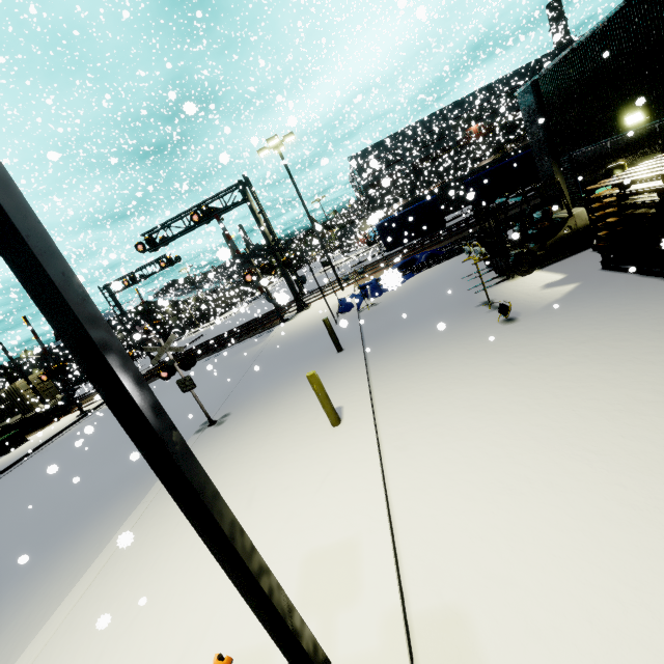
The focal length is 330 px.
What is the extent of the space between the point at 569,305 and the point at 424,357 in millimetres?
3156

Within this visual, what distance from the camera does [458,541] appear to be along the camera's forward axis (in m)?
3.45

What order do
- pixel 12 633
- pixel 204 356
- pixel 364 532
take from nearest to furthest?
1. pixel 364 532
2. pixel 12 633
3. pixel 204 356

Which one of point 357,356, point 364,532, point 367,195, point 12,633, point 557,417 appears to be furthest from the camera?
point 367,195

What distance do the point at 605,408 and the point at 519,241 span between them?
273 inches

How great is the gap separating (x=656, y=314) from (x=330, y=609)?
21.2ft

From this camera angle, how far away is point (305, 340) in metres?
14.0

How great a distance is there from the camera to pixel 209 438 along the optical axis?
874 cm

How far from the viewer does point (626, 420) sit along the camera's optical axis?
3.86m

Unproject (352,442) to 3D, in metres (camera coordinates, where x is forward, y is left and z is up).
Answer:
(5.65, -0.34, -1.88)

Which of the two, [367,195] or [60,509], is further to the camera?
[367,195]

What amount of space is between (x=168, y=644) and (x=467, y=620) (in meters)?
3.23

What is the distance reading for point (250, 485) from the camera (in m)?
5.85

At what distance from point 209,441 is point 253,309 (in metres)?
37.9

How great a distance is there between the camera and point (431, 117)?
5531 cm

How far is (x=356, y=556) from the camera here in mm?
3631

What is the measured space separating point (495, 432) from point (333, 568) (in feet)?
8.94

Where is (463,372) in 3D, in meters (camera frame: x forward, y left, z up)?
(6.41, -2.54, -0.79)

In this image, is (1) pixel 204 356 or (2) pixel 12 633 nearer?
(2) pixel 12 633

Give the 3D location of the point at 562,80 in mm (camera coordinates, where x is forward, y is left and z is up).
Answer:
(9602, -6676, 7276)

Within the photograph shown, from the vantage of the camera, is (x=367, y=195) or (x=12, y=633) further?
(x=367, y=195)

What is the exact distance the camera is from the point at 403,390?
22.4 feet

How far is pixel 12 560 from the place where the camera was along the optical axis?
790 cm
